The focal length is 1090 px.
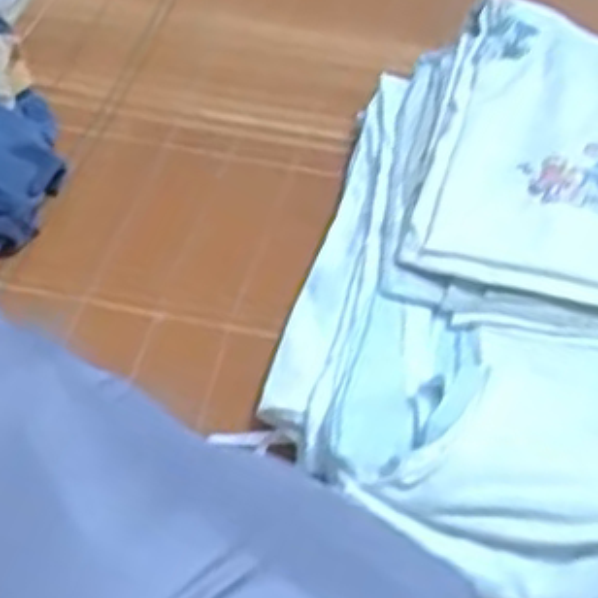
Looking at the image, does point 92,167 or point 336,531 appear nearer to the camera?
point 336,531

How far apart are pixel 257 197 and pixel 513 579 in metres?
0.39

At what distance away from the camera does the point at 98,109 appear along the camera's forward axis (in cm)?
91.7

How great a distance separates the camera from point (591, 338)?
0.71 meters

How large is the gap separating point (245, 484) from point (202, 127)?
0.44m

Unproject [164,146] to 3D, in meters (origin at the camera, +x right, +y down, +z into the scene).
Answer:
(-0.112, -0.127, 0.895)

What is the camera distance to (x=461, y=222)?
2.487 ft

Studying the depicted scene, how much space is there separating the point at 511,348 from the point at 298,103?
345 mm

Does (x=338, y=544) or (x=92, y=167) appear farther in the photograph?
(x=92, y=167)

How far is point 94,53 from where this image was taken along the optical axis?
98.3cm

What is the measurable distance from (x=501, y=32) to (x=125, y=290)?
364 millimetres

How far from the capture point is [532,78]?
2.763ft

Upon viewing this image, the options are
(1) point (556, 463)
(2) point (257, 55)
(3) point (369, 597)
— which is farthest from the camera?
(2) point (257, 55)

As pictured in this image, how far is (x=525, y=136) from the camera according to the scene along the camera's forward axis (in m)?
0.80

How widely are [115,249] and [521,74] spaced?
340 mm

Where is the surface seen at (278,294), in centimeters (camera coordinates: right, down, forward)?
(-1.5, -0.4, 79.2)

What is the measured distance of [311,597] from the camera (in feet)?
1.59

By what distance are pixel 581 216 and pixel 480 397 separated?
0.579ft

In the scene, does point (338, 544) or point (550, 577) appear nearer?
point (338, 544)

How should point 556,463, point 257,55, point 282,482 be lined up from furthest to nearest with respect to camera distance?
point 257,55
point 556,463
point 282,482

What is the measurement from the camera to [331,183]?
2.889 feet

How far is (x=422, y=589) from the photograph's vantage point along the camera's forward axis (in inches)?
19.91

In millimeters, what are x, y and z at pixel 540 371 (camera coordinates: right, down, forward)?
(150, 44, 694)
